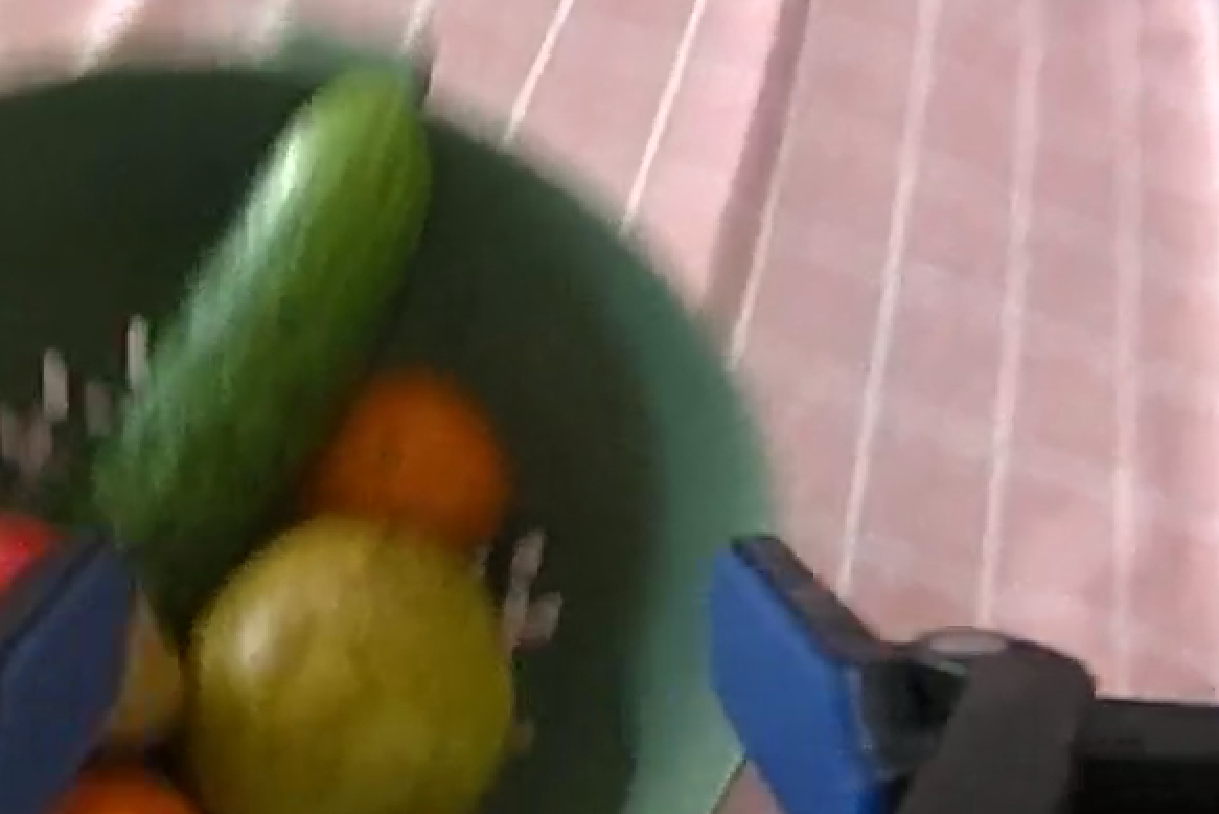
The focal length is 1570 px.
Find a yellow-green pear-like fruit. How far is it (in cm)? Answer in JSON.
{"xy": [354, 689], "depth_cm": 25.5}
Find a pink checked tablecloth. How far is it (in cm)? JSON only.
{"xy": [971, 124], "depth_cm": 47.9}
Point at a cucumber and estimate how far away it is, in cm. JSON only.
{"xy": [270, 344], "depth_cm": 28.8}
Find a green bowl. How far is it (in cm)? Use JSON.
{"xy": [615, 333], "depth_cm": 31.1}
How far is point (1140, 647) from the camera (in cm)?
35.6
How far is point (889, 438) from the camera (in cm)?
38.9
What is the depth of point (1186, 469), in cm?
40.0
